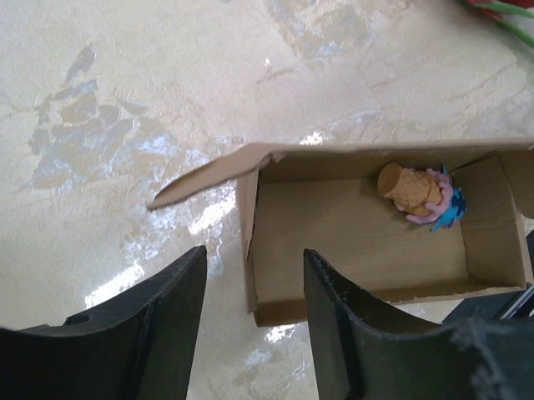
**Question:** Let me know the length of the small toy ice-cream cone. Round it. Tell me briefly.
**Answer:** 4 cm.

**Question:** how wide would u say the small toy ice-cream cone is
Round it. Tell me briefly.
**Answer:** About 3 cm.

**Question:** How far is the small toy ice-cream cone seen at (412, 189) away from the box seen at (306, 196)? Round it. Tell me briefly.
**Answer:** Just about 8 cm.

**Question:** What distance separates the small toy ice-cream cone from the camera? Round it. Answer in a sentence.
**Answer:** It's about 22 cm away.

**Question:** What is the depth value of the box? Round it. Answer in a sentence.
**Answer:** The camera is 25 cm from the box.

